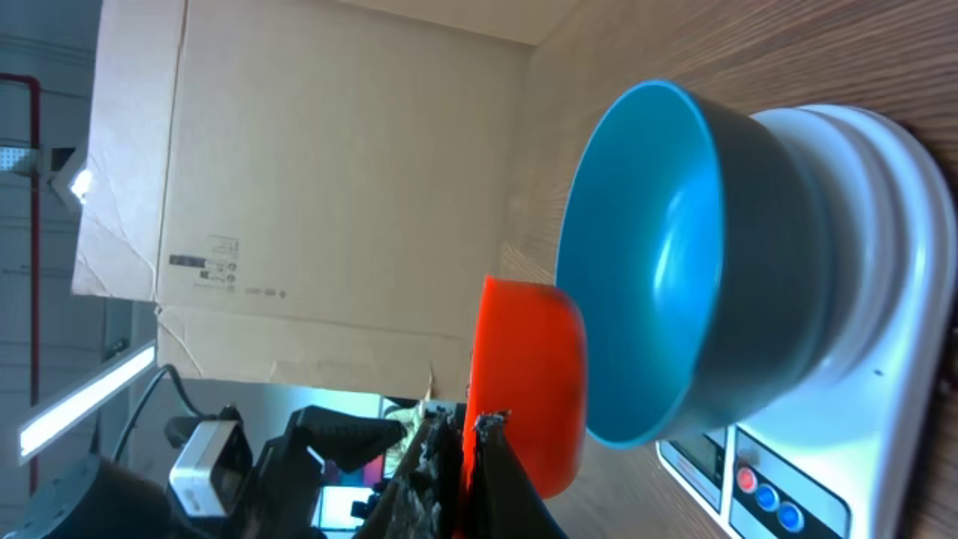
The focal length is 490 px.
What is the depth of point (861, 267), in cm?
18.0
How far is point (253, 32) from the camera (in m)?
0.90
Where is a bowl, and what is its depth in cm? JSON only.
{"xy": [693, 264], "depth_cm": 28.1}
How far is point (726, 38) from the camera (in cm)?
33.5
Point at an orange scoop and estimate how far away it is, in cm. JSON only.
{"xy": [527, 381], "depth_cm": 11.5}
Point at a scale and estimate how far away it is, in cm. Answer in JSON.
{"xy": [797, 473], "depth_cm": 21.1}
